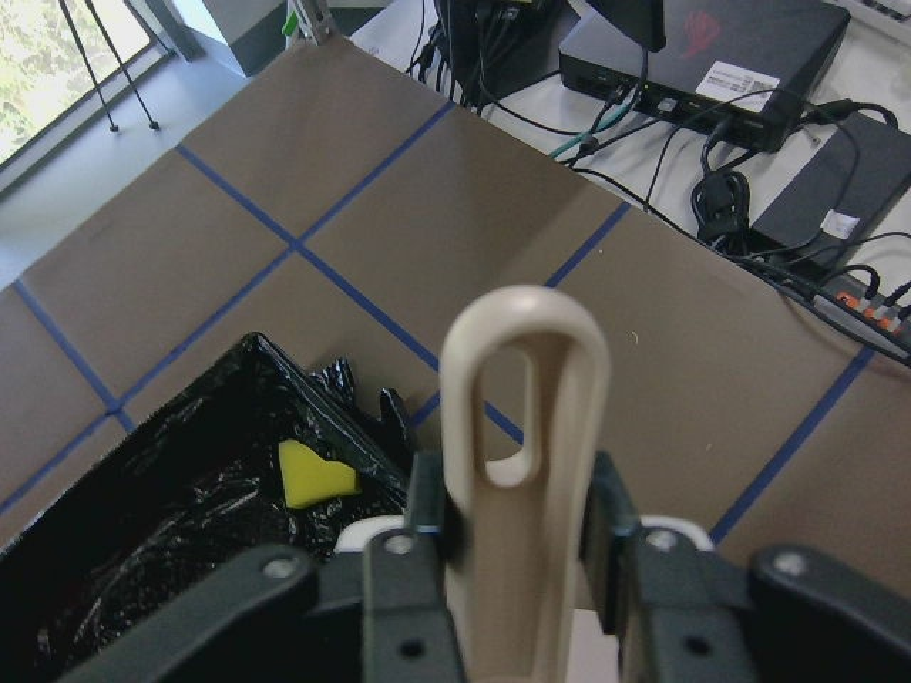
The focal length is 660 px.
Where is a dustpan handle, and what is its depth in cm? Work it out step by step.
Pixel: (510, 576)
Endpoints: (447, 484), (587, 484)
Apparent span = 587 - 447 = 140 px
Real span ≈ 2.9 cm
Depth = focal length · real span / apparent span = 660 · 2.9 / 140 = 13.7 cm
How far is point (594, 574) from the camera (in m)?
0.132
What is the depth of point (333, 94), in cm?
81.9
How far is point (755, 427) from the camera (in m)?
0.514
